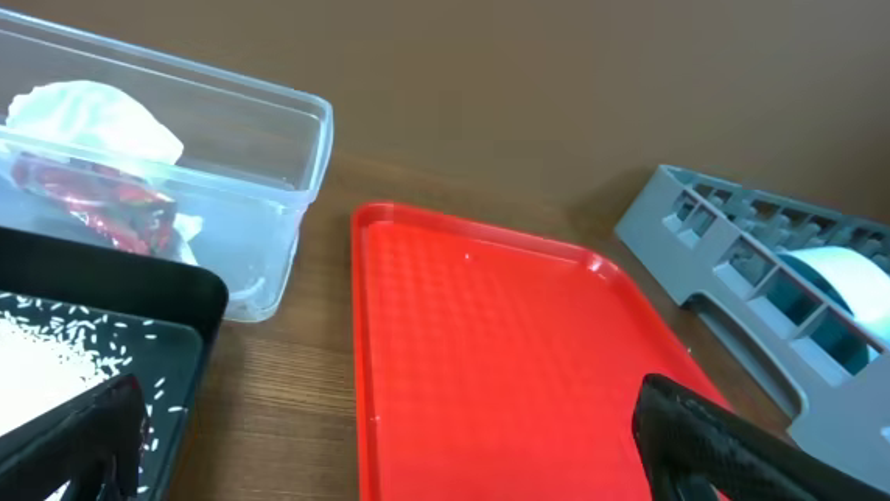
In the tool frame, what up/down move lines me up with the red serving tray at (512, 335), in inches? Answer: down 7.5
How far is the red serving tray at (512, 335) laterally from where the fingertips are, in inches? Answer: right 3.8
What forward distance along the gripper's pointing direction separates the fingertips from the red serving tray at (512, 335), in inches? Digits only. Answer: 10.1
